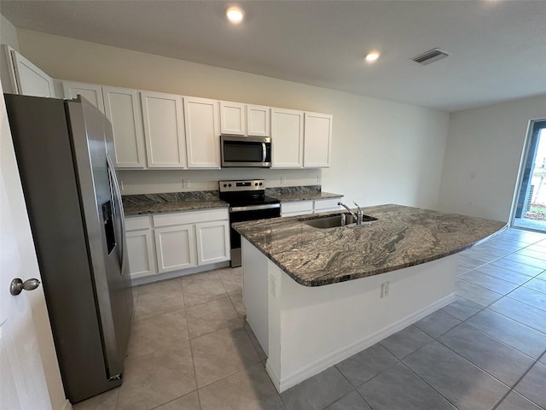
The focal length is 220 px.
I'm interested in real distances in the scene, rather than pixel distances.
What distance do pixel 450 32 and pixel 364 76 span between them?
122 cm

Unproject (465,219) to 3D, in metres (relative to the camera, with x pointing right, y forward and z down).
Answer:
(1.79, 2.07, 0.13)

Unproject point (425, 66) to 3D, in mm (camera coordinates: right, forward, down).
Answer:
(2020, 2955, -1839)

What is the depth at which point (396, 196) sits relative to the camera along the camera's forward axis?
5215 mm

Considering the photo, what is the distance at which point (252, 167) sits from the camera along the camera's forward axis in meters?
3.40

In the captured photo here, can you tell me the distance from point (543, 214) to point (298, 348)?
6463 mm

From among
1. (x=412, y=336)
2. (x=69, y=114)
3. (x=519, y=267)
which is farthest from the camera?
(x=519, y=267)

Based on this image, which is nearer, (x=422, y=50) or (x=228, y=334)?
(x=228, y=334)

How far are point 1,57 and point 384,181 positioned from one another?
5512 millimetres

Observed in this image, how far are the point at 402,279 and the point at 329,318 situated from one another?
760 millimetres

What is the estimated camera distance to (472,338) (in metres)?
1.83

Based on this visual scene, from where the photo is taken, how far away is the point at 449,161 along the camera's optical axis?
5781 millimetres

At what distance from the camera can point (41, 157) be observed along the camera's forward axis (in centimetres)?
112

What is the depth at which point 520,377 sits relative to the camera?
1503 millimetres

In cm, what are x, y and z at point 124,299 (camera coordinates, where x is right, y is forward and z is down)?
(-115, 172, 73)

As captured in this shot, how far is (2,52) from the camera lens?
150 cm

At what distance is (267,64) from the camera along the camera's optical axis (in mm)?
2941

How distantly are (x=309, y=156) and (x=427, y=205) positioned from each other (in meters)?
4.33

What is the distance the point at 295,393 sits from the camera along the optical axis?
1.38m

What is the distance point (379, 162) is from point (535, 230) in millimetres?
3525

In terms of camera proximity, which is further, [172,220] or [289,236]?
[172,220]

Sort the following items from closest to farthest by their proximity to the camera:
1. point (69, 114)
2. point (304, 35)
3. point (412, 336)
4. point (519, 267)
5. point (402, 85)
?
point (69, 114)
point (412, 336)
point (304, 35)
point (519, 267)
point (402, 85)

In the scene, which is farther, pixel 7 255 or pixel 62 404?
pixel 62 404
